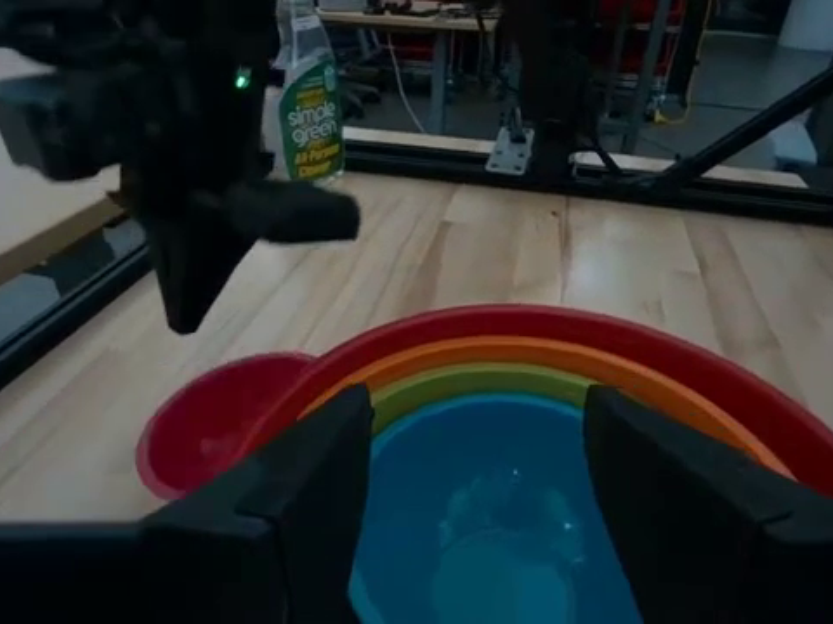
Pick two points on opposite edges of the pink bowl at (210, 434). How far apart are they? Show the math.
True size ≈ 11.1 cm
Opposite edges: (147, 484), (278, 352)
Size in pixels = √((278 - 147)² + (484 - 352)²) = 186 px
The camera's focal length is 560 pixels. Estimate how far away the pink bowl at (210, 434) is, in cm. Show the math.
Distance from the camera = focal length × true size / size in pixels = 560 × 11.1 / 186 = 33.4 cm
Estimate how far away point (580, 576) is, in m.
0.266
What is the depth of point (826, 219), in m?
0.667
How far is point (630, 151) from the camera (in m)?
2.999
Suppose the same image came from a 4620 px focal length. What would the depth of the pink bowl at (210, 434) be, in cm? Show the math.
Distance from the camera = focal length × true size / size in pixels = 4620 × 11.1 / 186 = 275.7 cm
